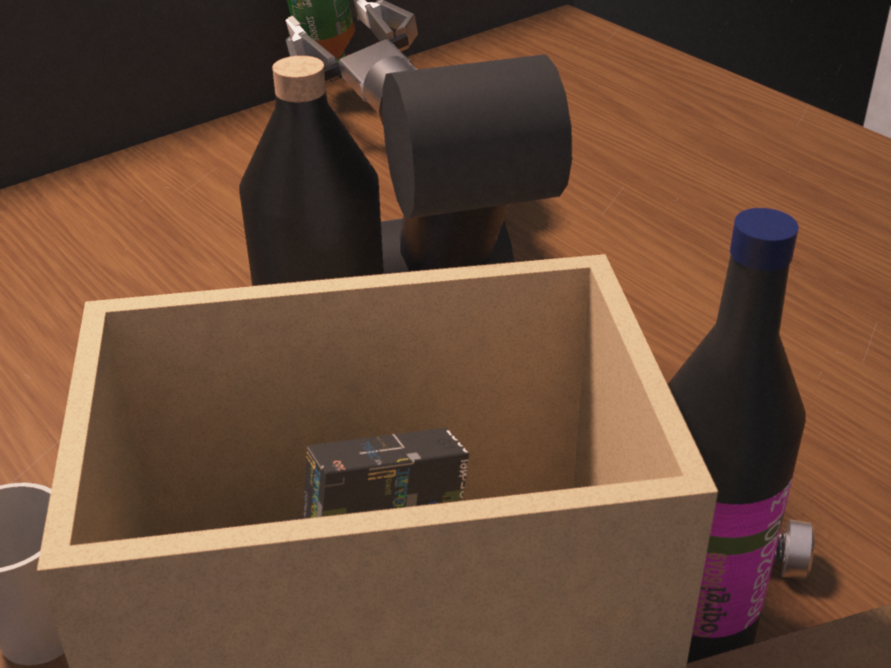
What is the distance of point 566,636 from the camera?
56.8 cm

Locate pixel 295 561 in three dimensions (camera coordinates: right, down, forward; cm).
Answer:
(-6.6, 10.1, 50.9)

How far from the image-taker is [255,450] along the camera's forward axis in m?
0.716

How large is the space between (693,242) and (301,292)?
0.551m

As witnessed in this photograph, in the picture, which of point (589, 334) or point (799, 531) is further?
point (799, 531)

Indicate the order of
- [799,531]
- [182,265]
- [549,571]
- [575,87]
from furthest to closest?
[575,87] → [182,265] → [799,531] → [549,571]

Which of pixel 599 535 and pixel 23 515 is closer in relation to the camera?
pixel 599 535

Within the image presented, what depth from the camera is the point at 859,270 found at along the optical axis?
1.055 meters

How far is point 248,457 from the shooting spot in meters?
0.718

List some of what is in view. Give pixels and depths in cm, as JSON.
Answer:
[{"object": "bottle", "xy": [325, 23], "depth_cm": 124.1}]

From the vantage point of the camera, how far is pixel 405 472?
618mm

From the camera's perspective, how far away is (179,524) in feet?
2.439

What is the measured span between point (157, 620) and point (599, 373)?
28.9 centimetres

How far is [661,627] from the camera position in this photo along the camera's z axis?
1.888ft

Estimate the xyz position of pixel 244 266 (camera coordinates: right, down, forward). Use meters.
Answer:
(-0.188, -0.063, 1.073)

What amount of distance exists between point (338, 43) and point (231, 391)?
677 mm

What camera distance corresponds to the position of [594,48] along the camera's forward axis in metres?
1.467
